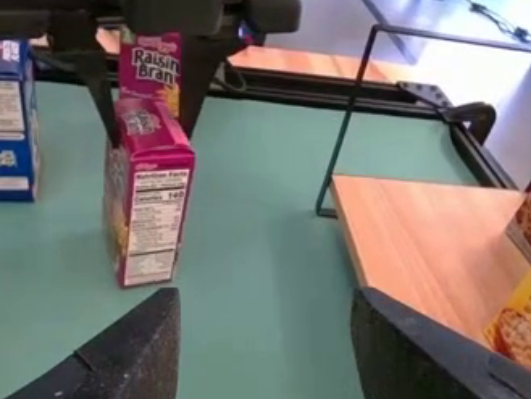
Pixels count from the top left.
The z-distance from the camera to the pink Raisin Bran cereal box at (x=152, y=163) is 12.8in.
The estimated length of the pink Raisin Bran cereal box at (x=152, y=163) is 5.2in.
